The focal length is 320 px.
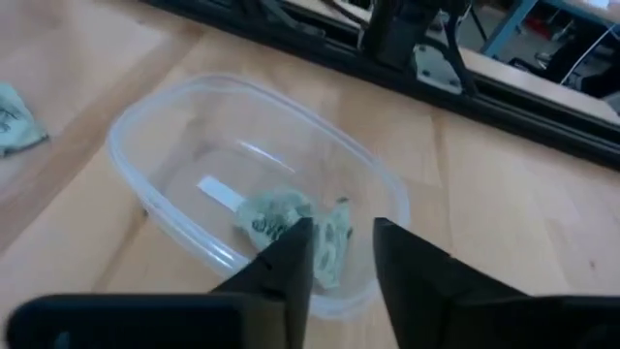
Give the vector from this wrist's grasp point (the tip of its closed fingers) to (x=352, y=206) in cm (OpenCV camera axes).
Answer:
(1.7, 0.2, 10.4)

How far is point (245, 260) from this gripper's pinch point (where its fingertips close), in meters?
0.074

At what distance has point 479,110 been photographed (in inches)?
12.76

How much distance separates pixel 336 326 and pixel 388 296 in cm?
8.4

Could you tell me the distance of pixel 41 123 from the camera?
7.39 inches

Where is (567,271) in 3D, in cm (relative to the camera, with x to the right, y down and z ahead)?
(18.9, 7.1, 23.0)

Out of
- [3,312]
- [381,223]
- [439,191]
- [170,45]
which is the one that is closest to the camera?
[381,223]

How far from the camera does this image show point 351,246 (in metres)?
0.192

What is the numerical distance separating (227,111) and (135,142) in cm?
6.4

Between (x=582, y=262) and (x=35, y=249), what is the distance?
1.161 ft

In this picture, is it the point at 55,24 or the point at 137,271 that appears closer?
the point at 137,271

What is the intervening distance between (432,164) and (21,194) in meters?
0.273

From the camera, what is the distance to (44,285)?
13.7 cm

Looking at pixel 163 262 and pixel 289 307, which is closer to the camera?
pixel 289 307

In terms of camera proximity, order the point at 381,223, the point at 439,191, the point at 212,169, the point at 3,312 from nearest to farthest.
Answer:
the point at 381,223
the point at 3,312
the point at 212,169
the point at 439,191

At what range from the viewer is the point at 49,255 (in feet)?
0.474

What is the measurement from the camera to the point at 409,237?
0.286 ft

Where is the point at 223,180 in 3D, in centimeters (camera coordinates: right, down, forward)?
(-5.5, 0.3, 19.5)

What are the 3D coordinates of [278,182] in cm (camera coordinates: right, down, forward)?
(-2.2, 0.4, 20.5)

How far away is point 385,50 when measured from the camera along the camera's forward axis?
0.299 m

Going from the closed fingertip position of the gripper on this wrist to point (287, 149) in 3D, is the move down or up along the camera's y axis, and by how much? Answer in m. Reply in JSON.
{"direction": "up", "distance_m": 0.037}

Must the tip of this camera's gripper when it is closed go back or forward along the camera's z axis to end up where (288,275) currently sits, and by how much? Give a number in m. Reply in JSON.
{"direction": "back", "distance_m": 0.044}

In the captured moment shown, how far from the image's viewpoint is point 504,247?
228 millimetres

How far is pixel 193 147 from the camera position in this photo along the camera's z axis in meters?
0.205

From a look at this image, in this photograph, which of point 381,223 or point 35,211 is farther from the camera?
point 35,211

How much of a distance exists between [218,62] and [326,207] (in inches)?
6.58

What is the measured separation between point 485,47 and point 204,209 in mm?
2381
